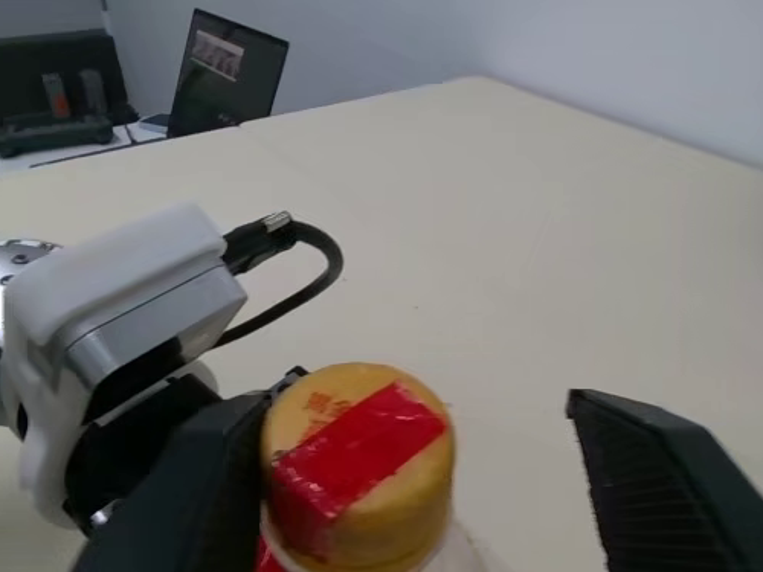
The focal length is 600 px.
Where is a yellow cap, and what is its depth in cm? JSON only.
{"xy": [385, 527], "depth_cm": 8.0}
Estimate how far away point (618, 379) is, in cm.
36.4
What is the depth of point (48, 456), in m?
0.160
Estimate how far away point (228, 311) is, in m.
0.137
